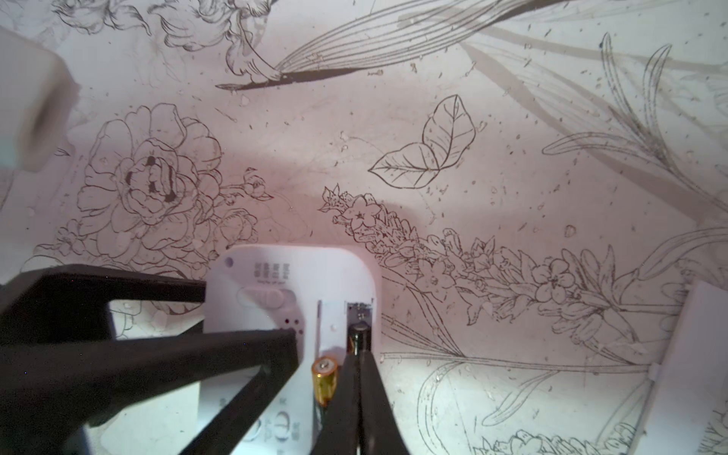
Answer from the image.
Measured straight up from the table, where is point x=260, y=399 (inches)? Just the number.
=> 2.4
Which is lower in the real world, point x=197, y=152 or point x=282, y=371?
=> point x=197, y=152
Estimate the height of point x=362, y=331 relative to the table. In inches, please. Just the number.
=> 1.7
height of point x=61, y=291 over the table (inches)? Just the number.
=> 2.5
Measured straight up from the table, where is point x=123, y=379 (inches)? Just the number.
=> 3.8
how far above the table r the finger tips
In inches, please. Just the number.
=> 2.1
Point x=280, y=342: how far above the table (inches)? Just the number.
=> 2.3
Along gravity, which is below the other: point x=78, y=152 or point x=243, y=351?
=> point x=78, y=152
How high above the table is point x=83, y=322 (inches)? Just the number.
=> 2.3
